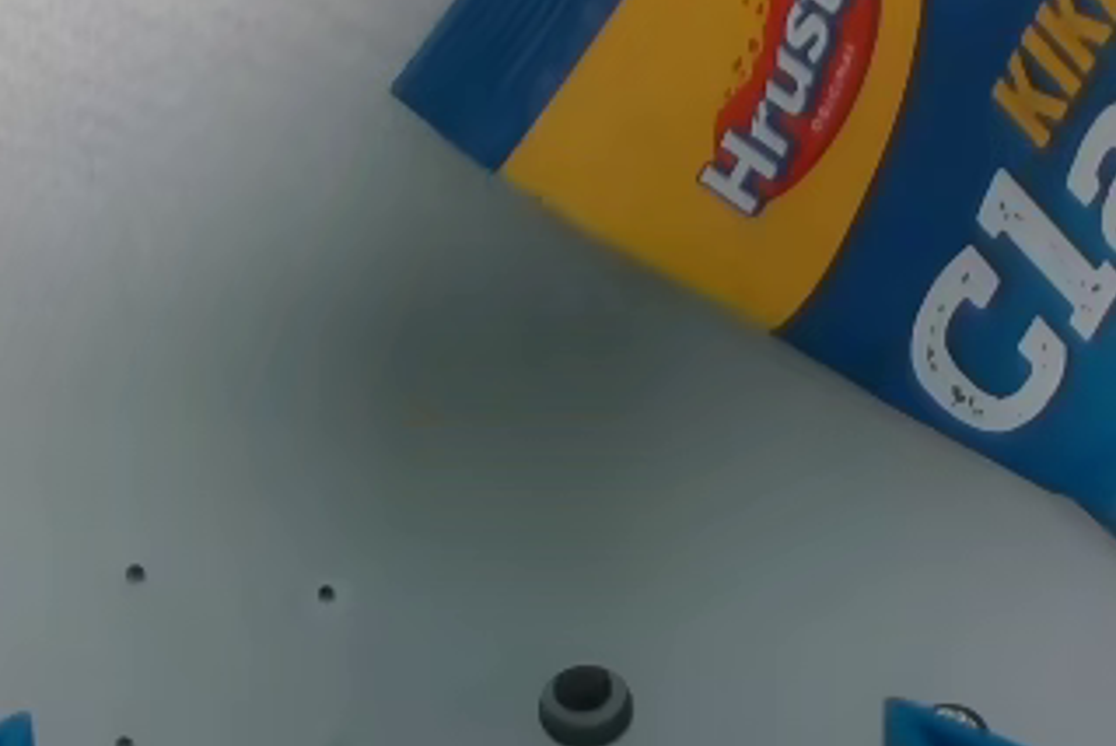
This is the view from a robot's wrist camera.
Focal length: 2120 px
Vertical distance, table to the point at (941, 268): 30 millimeters.
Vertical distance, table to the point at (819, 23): 31 millimeters.
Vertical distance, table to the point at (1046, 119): 32 millimeters.
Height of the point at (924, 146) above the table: 31 millimeters.
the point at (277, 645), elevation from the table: 0 millimeters.
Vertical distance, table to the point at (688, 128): 32 millimeters.
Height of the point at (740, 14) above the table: 31 millimeters.
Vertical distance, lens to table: 368 millimeters.
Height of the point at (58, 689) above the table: 0 millimeters.
